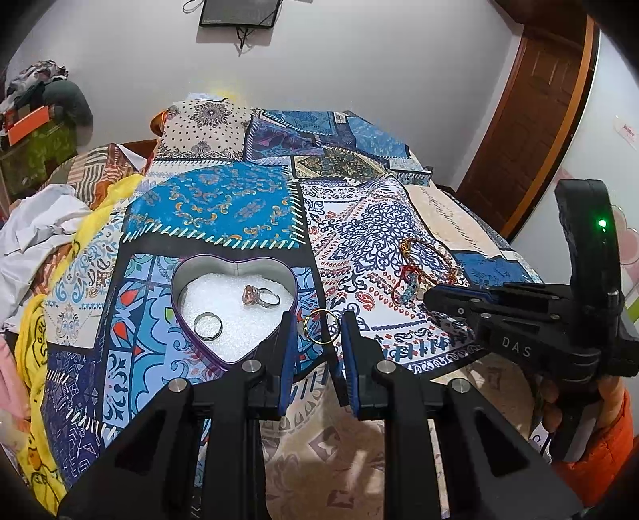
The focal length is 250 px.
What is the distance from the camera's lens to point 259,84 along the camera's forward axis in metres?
1.119

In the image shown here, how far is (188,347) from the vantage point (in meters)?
0.161

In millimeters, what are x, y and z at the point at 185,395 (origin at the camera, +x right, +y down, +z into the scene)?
(-42, 42, 60)

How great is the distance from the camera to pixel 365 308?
0.612 feet

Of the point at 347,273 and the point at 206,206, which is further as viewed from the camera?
the point at 206,206

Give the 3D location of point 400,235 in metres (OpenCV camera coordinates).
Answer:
(0.087, -0.026, 0.254)

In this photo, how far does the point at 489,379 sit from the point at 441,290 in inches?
3.12

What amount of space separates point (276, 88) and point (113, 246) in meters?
1.375

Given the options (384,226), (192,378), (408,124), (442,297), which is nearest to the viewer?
(192,378)

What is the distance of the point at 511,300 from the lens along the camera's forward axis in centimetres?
15.5

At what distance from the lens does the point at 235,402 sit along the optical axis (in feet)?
0.201

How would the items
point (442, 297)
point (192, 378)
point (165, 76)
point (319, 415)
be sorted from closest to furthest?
point (319, 415) → point (192, 378) → point (442, 297) → point (165, 76)

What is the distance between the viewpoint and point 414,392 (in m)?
0.065

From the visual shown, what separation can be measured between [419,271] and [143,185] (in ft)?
1.704

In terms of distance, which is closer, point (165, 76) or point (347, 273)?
point (347, 273)

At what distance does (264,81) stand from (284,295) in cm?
142.3

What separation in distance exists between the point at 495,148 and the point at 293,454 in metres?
2.309

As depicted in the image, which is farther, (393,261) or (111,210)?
(111,210)

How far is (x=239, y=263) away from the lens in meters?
0.201

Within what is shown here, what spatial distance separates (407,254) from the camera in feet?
0.777

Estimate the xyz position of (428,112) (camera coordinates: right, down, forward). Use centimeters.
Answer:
(82.0, -111.0, 148.0)

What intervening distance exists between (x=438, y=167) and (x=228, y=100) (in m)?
1.936

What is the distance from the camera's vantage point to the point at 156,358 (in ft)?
0.477
